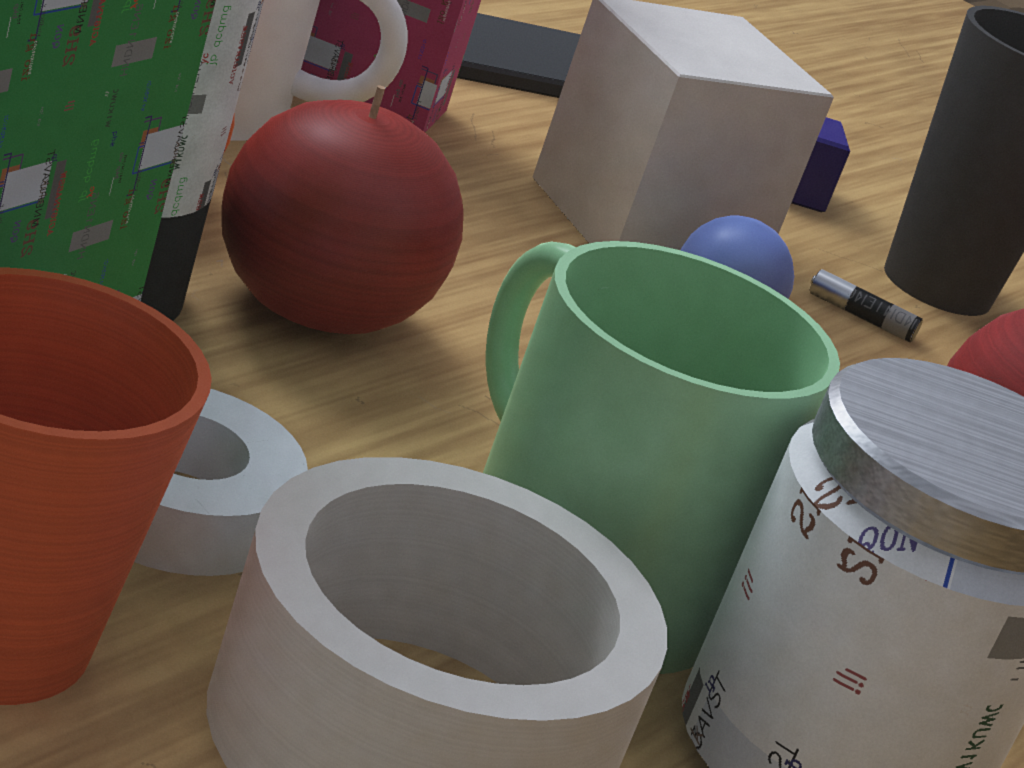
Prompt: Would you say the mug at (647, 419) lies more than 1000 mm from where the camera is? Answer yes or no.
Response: No

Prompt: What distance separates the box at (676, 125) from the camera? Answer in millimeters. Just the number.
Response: 762

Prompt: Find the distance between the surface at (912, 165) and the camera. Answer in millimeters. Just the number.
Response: 996

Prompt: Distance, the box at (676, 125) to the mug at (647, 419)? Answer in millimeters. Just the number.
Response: 259

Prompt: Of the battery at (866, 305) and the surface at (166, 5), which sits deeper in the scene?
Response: battery at (866, 305)

